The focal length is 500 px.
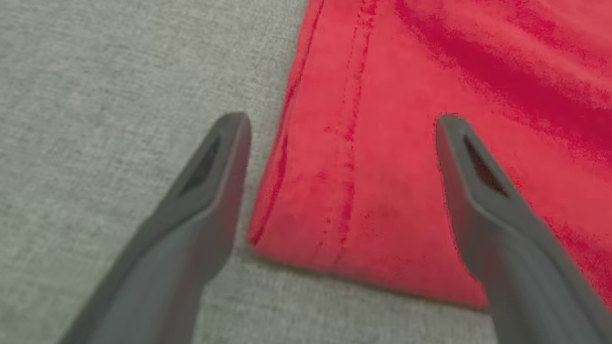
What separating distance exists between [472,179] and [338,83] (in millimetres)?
65

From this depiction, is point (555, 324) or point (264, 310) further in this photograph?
point (264, 310)

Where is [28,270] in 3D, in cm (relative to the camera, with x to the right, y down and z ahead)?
(-5.7, 2.0, 11.0)

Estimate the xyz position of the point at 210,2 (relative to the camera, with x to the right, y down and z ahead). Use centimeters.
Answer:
(-3.3, -5.8, 16.5)

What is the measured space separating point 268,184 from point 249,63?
48 mm

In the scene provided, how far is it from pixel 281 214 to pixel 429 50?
0.080 metres

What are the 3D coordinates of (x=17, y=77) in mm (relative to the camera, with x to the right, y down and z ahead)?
(-77, -26, 138)

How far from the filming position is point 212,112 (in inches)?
5.43

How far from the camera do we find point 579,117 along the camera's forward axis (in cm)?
14.1

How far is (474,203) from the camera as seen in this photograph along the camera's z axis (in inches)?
3.17

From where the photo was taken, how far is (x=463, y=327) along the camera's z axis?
0.112 metres

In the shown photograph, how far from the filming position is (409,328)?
4.37 inches

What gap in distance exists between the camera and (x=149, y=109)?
136 mm

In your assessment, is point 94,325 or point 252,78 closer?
point 94,325

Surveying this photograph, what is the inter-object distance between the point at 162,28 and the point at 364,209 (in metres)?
0.089

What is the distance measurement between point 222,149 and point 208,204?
0.047 feet

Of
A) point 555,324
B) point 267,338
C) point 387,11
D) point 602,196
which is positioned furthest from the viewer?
point 387,11

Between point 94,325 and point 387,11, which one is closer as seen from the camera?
point 94,325

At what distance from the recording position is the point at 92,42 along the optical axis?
14.8 centimetres

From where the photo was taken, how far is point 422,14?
156 mm

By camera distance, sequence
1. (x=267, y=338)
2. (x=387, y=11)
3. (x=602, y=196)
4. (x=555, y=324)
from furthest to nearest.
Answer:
(x=387, y=11) > (x=602, y=196) > (x=267, y=338) > (x=555, y=324)

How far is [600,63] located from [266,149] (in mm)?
118

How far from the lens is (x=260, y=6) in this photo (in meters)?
0.167
